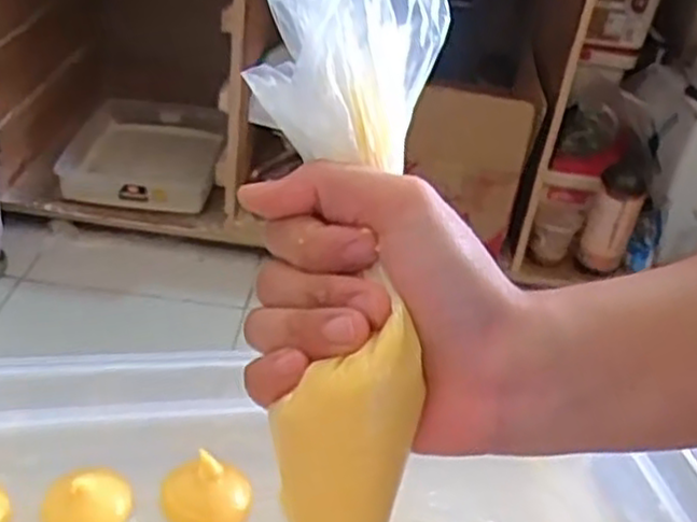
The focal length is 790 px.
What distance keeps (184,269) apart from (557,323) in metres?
1.256

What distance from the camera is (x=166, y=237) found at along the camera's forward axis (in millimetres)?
1447

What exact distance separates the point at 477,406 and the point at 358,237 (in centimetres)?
6.5

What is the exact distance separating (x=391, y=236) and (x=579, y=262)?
1.213 metres

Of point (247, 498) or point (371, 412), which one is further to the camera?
point (247, 498)

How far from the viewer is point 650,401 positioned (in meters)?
0.261

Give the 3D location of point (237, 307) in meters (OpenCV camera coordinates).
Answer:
(-0.192, 0.080, 1.373)

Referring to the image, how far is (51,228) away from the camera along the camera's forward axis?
141.9cm

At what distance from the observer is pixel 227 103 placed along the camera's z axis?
4.106ft

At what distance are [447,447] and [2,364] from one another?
209 mm

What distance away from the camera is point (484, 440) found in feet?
0.828

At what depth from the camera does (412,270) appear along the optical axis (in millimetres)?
241

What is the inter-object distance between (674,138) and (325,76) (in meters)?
1.253

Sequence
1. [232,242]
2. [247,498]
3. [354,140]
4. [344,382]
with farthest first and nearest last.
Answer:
[232,242] → [247,498] → [354,140] → [344,382]

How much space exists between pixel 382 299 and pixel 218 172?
1.156 metres

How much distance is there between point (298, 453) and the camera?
0.230 metres

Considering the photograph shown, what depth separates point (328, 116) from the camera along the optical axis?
265 mm

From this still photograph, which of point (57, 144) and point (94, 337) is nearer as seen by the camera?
point (94, 337)

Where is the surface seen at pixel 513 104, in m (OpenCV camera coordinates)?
(0.253, -0.240, 1.208)

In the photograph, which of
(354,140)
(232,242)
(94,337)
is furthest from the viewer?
(232,242)

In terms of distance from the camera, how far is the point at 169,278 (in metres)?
1.452

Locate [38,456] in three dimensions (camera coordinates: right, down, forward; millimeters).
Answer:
(-149, 94, 381)
